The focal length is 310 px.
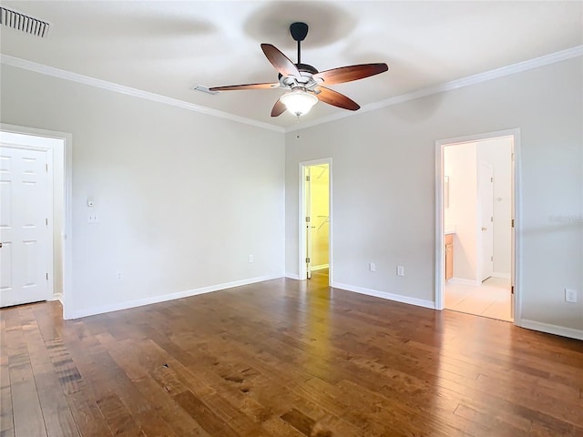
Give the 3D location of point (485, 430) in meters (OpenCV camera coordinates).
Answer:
(1.08, 1.18, 1.74)

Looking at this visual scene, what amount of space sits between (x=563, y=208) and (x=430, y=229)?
1305 mm

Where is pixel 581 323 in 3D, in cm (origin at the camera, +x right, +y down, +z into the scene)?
(278, 101, 299)

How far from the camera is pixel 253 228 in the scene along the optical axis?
5.40 metres

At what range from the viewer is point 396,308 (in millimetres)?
3984

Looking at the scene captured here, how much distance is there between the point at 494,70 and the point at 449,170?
242 centimetres

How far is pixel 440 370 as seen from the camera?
95.2 inches

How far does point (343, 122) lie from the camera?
4.89 metres

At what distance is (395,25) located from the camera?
2.57m

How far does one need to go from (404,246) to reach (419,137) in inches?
56.8

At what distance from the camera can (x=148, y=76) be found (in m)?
3.56

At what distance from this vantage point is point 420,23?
99.7 inches

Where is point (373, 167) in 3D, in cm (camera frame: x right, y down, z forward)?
(120, -74, 455)

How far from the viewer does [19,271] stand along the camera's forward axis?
13.8 feet

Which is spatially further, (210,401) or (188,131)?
(188,131)

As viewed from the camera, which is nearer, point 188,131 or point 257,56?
point 257,56

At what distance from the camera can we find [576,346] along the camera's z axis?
2.83 m

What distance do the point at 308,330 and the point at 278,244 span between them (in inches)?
105

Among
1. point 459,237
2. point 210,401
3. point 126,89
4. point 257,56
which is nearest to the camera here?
point 210,401

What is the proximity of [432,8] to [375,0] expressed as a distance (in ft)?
1.50

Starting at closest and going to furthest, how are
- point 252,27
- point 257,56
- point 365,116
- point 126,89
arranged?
point 252,27 → point 257,56 → point 126,89 → point 365,116

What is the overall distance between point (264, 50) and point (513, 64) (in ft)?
9.20

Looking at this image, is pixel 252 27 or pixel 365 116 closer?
pixel 252 27
